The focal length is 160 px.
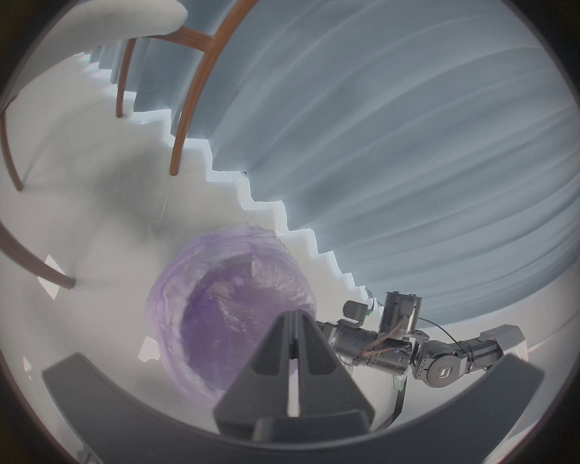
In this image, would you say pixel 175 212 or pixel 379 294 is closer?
pixel 175 212

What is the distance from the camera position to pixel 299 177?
487 mm

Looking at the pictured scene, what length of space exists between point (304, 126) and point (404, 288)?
3.333ft

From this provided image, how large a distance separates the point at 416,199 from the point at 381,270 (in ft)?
1.470

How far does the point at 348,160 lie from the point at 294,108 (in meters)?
0.222

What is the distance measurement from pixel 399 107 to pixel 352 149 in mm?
177

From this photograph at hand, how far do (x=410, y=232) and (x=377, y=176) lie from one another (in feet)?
1.006

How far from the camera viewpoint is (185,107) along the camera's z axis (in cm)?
23.6

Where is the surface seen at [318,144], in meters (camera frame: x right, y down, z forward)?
(0.071, -0.216, 0.351)

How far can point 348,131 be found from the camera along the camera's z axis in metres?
0.310

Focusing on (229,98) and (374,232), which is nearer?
(229,98)

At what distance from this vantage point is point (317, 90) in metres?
0.302

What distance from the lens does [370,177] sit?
0.421 metres

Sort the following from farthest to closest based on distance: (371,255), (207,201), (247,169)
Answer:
(371,255)
(247,169)
(207,201)

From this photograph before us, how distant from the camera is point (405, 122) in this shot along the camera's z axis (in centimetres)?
31.0

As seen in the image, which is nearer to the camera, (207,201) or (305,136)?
(305,136)

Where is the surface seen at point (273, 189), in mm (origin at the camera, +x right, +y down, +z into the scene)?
(-55, -143, 511)

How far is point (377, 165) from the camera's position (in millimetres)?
404

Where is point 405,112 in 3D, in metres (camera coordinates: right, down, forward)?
(0.296, -0.307, 0.277)

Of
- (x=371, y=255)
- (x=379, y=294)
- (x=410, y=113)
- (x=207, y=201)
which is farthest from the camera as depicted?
(x=379, y=294)

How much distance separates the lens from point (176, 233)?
37.2 centimetres

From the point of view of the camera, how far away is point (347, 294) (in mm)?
849

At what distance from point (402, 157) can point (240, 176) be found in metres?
0.574
